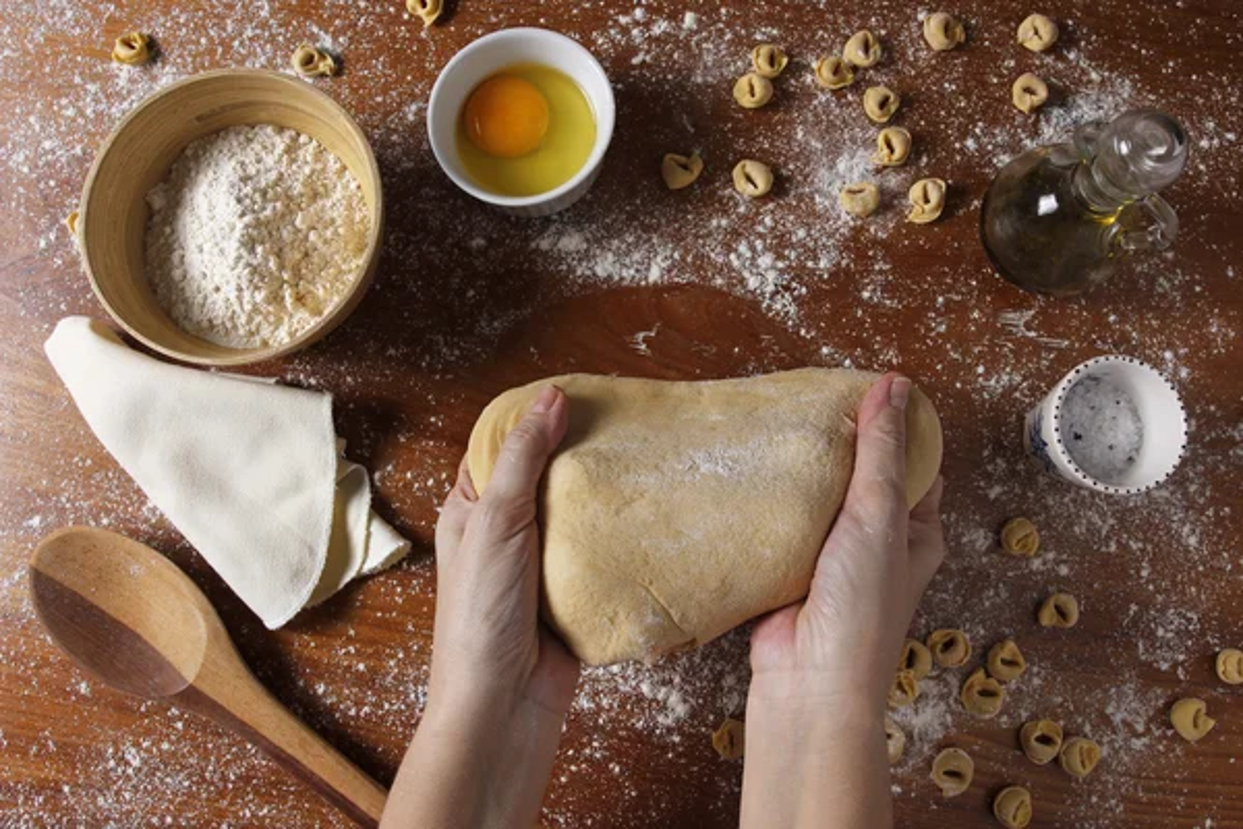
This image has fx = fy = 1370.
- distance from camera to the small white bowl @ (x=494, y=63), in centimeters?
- 68.8 centimeters
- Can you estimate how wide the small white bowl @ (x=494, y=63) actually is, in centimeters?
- 9.0 centimeters
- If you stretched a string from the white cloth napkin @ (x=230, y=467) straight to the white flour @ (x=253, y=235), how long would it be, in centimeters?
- 11.8 centimeters
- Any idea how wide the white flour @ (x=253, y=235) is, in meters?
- 0.114 meters
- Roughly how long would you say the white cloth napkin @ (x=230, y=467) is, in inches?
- 7.9 inches
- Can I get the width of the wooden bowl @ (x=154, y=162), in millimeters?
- 147 millimeters
